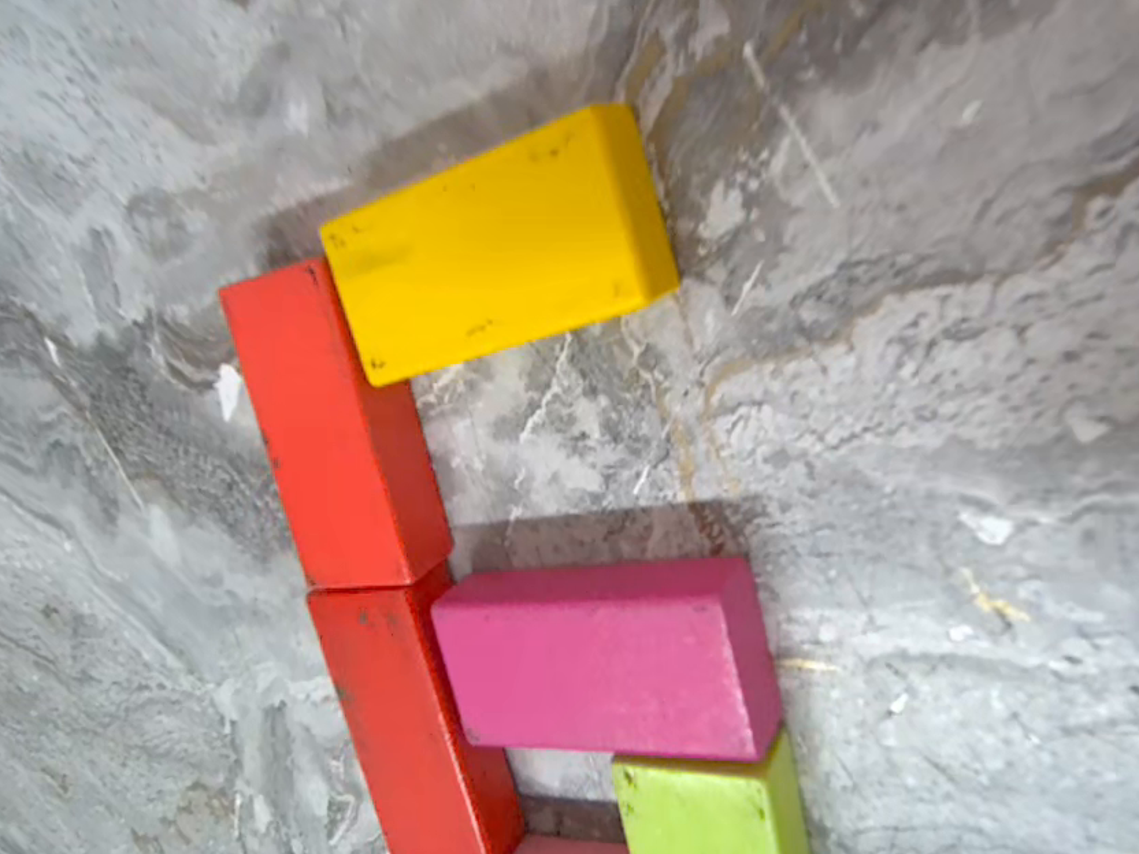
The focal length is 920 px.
Q1. From the camera, how far is the magenta block located at (611, 658) in cm?
A1. 16.0

Q2. To pick up the magenta block located at (611, 658), how wide is it across in cm?
A2. 3.1

Q3. how far away is the yellow block located at (519, 248) from the camera in this shot
I need it in cm.
A3. 14.6

